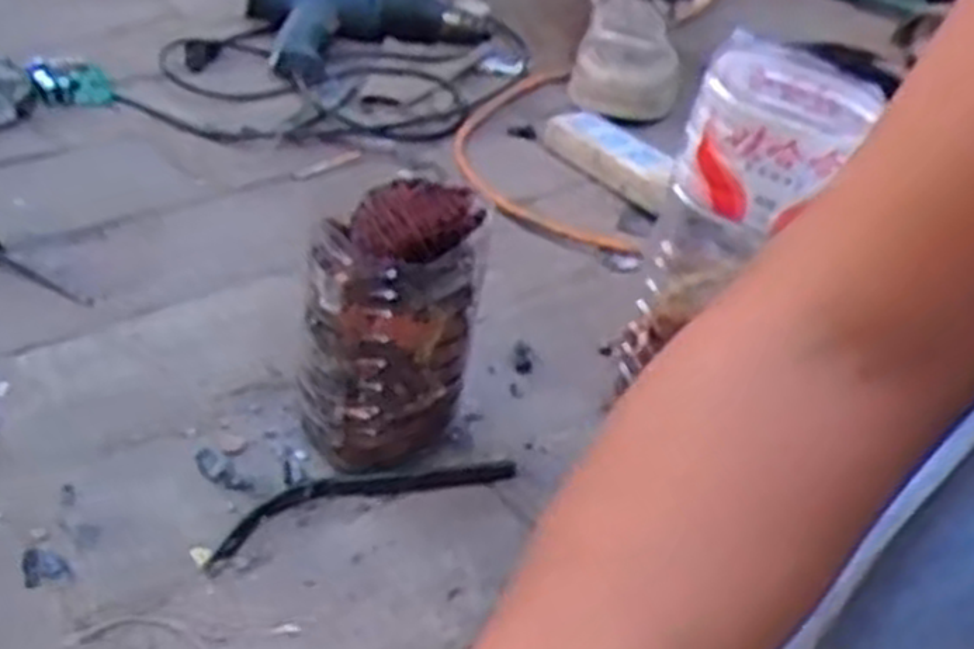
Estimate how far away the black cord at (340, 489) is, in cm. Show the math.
Edge pixels: (210, 556), (515, 463)
Physical size ~ 18.4 cm
Apparent size = sqrt((515 - 210)**2 + (556 - 463)**2) = 319 px
Focal length ~ 1100 px
Distance = focal length * physical size / apparent size = 1100 * 18.4 / 319 = 63.4 cm
